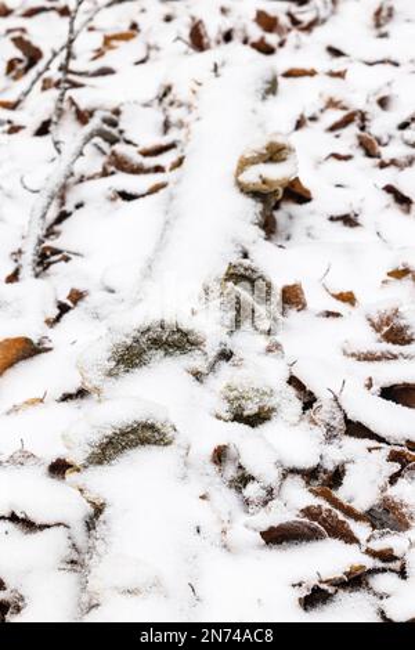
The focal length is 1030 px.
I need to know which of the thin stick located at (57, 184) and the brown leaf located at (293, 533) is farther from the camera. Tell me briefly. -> The thin stick is further.
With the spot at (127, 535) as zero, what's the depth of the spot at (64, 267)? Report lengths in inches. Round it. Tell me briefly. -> 11 inches farther.
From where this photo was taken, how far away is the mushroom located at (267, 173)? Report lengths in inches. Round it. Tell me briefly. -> Somewhere near 41 inches.
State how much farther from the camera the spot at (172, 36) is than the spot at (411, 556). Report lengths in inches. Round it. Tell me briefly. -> Roughly 28 inches.
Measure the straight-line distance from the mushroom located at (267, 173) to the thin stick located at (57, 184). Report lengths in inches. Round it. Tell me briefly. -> It's about 9 inches.
